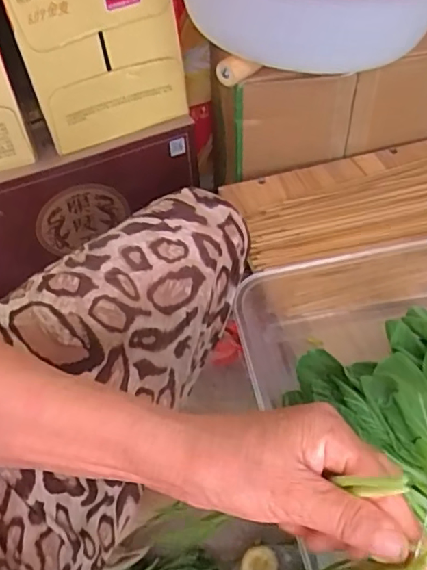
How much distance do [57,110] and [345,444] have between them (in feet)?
1.980

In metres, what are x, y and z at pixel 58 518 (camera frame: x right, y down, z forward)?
(-0.117, 0.175, 0.407)

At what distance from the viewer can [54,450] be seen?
28.9 cm

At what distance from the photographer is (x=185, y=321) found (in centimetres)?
46.1

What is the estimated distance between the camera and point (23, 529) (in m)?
0.377

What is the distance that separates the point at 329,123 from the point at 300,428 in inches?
20.42

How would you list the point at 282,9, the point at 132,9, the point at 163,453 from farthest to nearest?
the point at 132,9, the point at 282,9, the point at 163,453

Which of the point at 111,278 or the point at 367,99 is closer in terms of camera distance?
the point at 111,278

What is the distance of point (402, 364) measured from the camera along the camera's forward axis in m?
0.452

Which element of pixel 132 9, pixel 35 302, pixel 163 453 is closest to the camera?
pixel 163 453

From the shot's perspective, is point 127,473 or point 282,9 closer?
point 127,473

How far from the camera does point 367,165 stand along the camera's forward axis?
698 mm

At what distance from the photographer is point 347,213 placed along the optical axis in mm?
633

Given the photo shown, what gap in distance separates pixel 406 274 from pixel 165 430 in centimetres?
39.6

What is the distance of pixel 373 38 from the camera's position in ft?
1.831

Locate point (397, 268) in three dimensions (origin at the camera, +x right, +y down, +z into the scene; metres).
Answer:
(0.200, -0.019, 0.584)

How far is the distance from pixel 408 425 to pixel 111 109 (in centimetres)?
56.5

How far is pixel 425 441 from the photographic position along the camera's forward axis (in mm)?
404

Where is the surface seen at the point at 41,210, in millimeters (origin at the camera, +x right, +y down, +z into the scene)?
(-255, -111, 777)

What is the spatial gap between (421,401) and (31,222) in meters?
0.601

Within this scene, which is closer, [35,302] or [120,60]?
[35,302]

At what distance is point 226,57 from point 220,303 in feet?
0.976

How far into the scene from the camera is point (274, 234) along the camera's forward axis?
2.024ft
